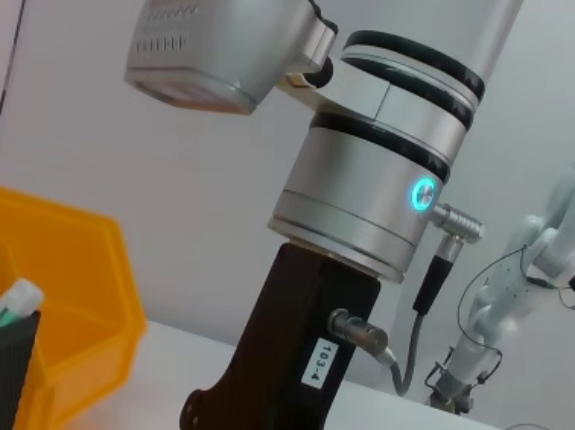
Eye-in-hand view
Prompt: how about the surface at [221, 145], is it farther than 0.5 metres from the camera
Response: Yes.

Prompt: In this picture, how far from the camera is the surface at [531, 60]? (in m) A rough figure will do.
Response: The depth is 2.56 metres.

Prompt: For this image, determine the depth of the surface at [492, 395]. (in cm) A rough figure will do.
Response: Maybe 267 centimetres.

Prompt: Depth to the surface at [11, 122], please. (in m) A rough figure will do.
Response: Depth: 0.89 metres.

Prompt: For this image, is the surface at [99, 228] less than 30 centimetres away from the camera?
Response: No.

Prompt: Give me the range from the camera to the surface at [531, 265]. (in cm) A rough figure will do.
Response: 198 centimetres, roughly.

